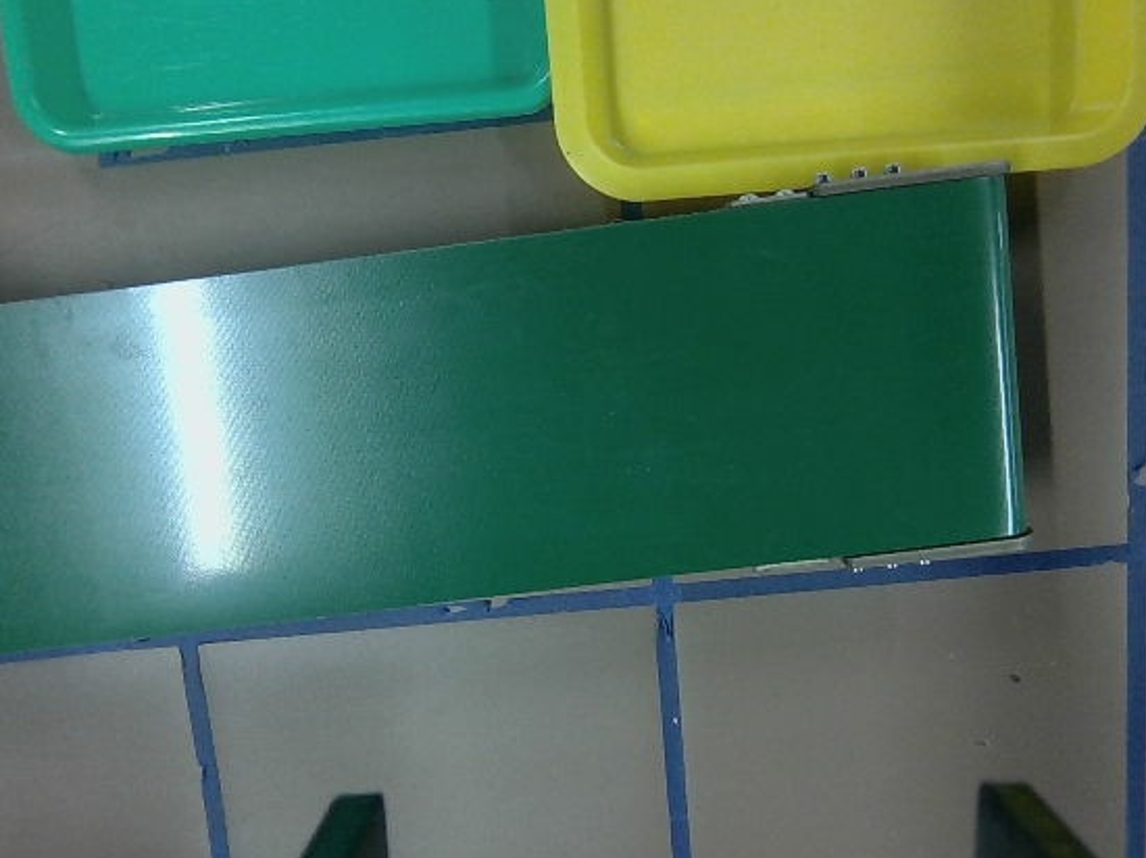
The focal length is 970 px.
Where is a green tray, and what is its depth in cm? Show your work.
Pixel: (130, 55)
Endpoints: (7, 56), (546, 56)
Size in the image = 546 - 7 = 539 px
Actual size: about 23.9 cm
Distance from the camera = focal length * actual size / size in the image = 970 * 23.9 / 539 = 43.0 cm
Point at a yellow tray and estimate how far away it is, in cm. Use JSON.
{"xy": [709, 78], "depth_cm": 45.0}
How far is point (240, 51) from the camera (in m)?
0.448
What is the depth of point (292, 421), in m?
0.410
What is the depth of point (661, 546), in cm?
41.5
